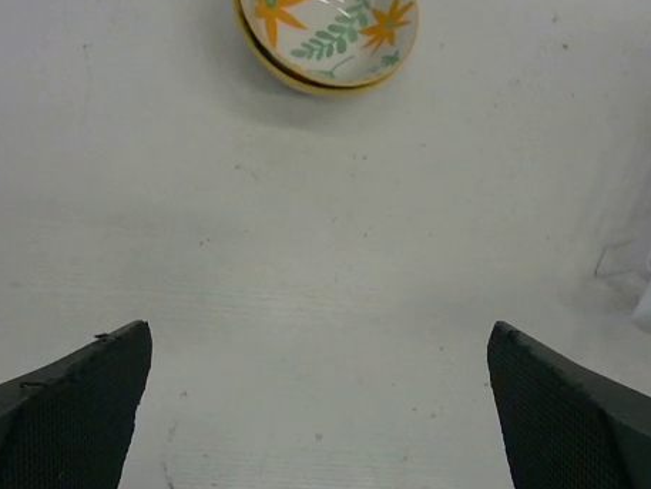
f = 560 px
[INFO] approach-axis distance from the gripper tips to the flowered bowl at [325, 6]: 32.7 cm
